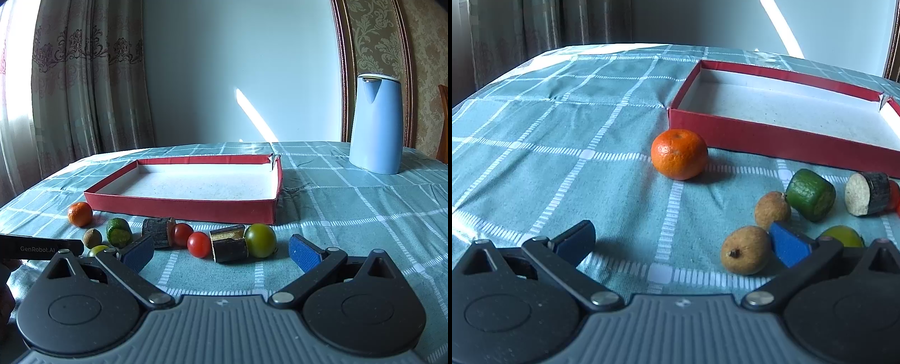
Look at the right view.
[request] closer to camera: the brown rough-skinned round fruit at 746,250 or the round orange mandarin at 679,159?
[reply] the brown rough-skinned round fruit
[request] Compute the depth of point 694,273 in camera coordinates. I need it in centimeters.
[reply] 14.7 centimeters
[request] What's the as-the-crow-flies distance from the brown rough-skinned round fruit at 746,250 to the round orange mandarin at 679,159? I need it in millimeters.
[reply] 87 millimeters
